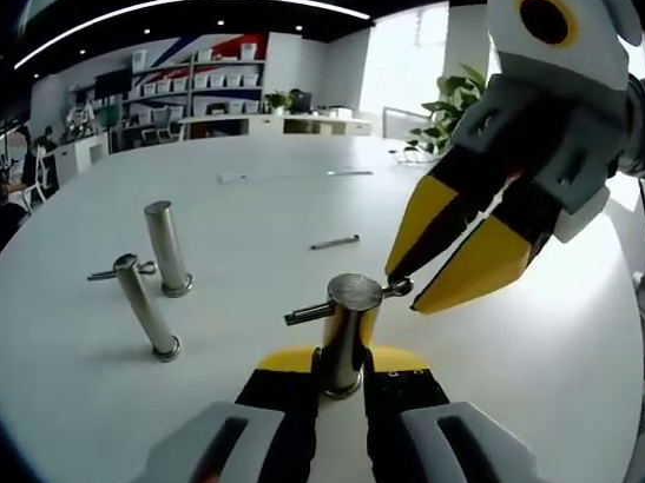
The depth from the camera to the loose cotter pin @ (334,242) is 23 centimetres.
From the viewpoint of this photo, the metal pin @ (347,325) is 8 centimetres away.
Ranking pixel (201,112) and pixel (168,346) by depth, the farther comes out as pixel (201,112).
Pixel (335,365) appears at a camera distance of 9 centimetres.
